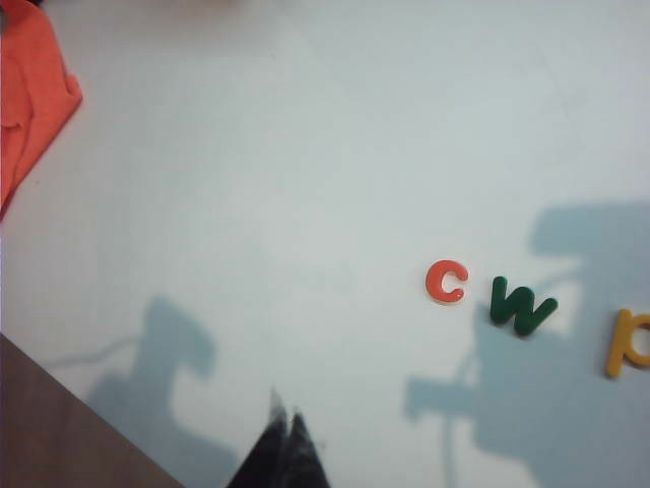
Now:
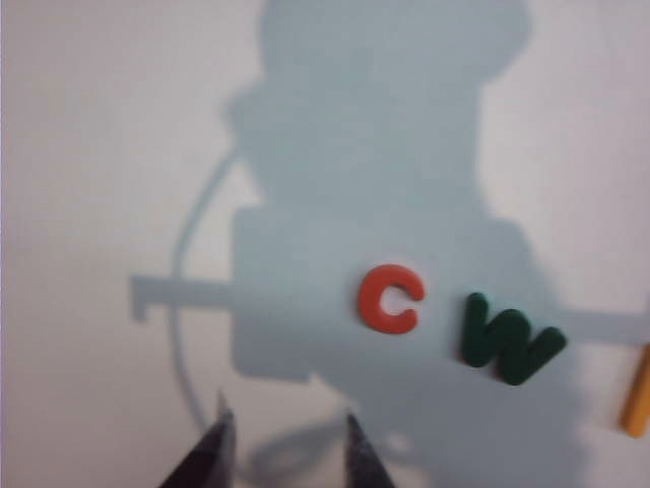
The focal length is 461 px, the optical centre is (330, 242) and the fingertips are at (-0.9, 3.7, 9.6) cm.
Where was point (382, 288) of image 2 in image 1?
[442, 275]
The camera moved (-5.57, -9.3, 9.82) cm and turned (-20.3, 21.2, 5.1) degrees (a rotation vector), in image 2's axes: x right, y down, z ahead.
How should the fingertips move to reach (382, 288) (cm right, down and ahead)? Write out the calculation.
In image 1: (442, 275)
Lens distortion: small
Corrected for the turn = (442, 275) rotated by (20.3, -21.2, -5.1) degrees = (263, 105)
Parallax in y = 105 − 288 = -183 px
Pixels from centre = 105 − 242 = -137 px
Depth = (focal length × move down − pixels from centre × move ahead) ÷ parallax = (461 × (-9.3) − (-137) × 9.82) ÷ (-183) = (-4287.3 − (-1345.34)) ÷ (-183) = -2941.96 ÷ (-183) = 16.1 cm
Right of the camera = (x − centre x) × depth ÷ focal length = (382 − 330) × 16.1 ÷ 461 = 1.8 cm
Down from the camera = (y − centre y) × depth ÷ focal length = (288 − 242) × 16.1 ÷ 461 = 1.6 cm
Offset = (right, down, depth) − fingertips = (1.8, 1.6, 16.1) − (-0.9, 3.7, 9.6) = (2.7, -2.1, 6.5) cm
If I closed now, would that point be between the fingertips? no
